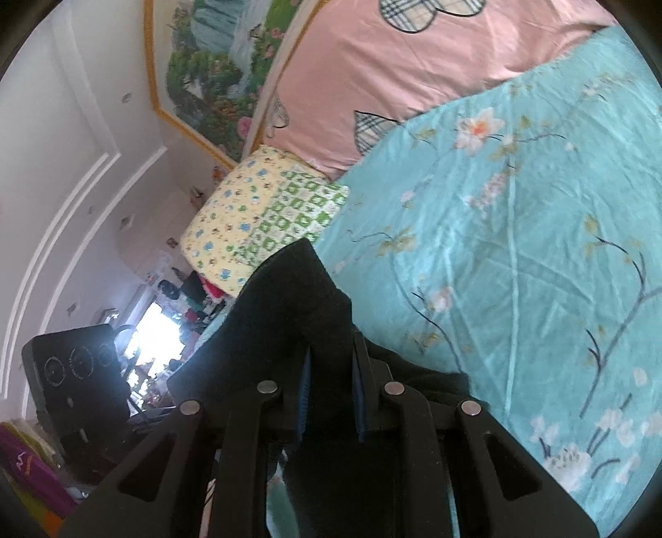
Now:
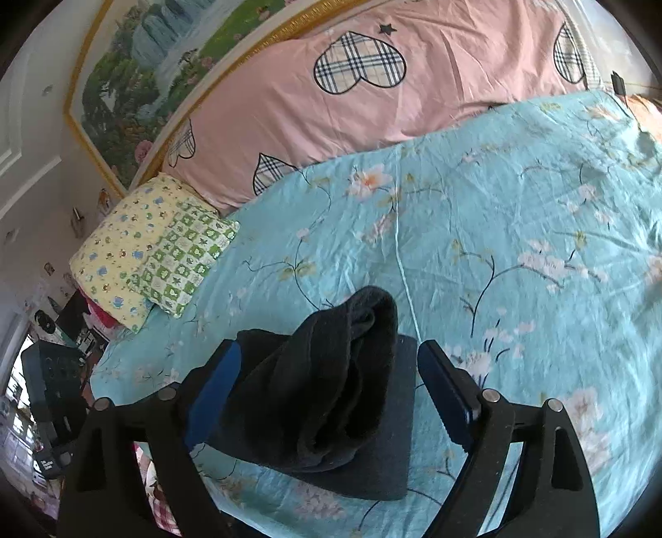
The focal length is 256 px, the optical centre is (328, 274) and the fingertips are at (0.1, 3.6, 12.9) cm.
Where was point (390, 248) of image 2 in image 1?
[502, 221]
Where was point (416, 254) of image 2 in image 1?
[536, 234]
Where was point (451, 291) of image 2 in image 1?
[577, 312]
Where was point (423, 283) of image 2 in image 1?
[539, 287]
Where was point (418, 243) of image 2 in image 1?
[540, 215]
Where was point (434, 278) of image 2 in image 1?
[556, 281]
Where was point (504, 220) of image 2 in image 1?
[655, 189]
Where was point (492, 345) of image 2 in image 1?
[602, 444]
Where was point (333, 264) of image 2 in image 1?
[434, 238]
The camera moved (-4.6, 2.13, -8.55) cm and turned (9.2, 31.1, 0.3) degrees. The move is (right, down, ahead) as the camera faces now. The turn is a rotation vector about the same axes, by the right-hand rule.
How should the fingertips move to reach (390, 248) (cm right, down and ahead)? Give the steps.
Match in image 1: (502, 221)
Lens distortion: too large to triangulate
Depth by eye: about 33.1 cm
Right of the camera = (x - centre x) * depth / focal length = (390 - 328) * 33.1 / 256 = 8.0 cm
Down from the camera = (y - centre y) * depth / focal length = (248 - 274) * 33.1 / 256 = -3.4 cm
Offset = (right, down, depth) - fingertips = (8.0, -3.4, 33.1) - (0.1, 3.6, 12.9) = (7.9, -7.0, 20.2) cm
Is that point where the fingertips would close? no
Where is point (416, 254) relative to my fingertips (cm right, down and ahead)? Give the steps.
Match in image 1: (536, 234)
Lens distortion: too large to triangulate
Depth by eye: about 28.6 cm
Right of the camera: about 10.2 cm
Down from the camera: about -2.3 cm
Offset = (right, down, depth) - fingertips = (10.2, -2.3, 28.6) - (0.1, 3.6, 12.9) = (10.1, -5.9, 15.7) cm
Is that point where the fingertips would close? no
